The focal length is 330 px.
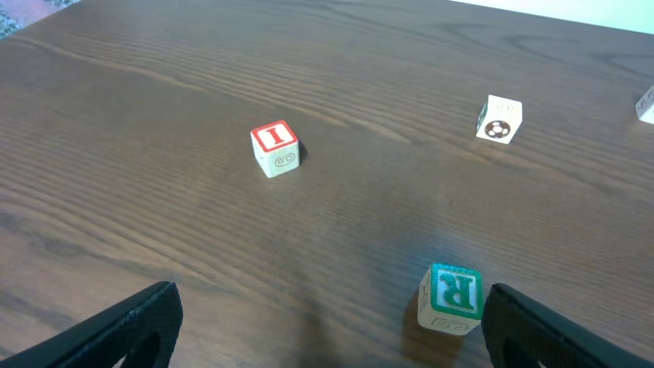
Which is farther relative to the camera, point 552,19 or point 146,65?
point 552,19

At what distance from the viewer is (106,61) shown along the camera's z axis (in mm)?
387

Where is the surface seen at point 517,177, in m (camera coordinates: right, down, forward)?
(0.163, -0.006, 0.286)

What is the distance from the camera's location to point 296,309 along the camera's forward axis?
21.0cm

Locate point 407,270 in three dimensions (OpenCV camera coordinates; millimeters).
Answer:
(53, 59, 229)

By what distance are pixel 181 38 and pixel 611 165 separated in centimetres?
49.7

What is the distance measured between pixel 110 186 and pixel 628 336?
0.38 metres

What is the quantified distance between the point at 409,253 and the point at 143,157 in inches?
9.38

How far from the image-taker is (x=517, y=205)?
26.7cm

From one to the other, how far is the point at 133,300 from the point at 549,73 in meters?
0.47

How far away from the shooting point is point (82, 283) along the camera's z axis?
0.712ft

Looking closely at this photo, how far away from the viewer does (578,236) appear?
25.0 centimetres

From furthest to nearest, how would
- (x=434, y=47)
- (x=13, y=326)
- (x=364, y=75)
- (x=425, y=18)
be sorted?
(x=425, y=18)
(x=434, y=47)
(x=364, y=75)
(x=13, y=326)

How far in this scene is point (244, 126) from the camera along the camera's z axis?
0.32m

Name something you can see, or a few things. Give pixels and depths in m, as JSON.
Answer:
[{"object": "white block", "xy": [499, 119], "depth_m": 0.294}]

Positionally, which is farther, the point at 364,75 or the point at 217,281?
the point at 364,75

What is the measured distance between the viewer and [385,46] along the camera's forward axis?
42.3cm

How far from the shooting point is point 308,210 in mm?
259
